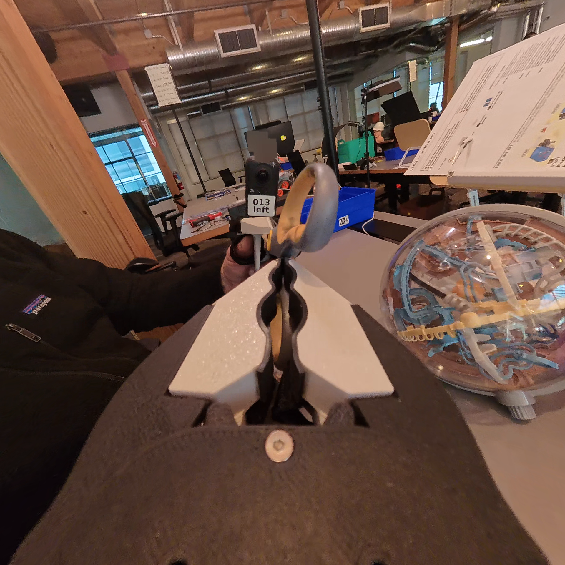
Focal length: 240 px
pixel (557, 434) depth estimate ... 9 inches
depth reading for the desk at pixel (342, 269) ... 24 inches
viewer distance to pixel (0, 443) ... 8 inches
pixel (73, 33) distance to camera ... 140 inches
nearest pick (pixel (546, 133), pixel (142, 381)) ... pixel (142, 381)
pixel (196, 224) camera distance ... 44 inches
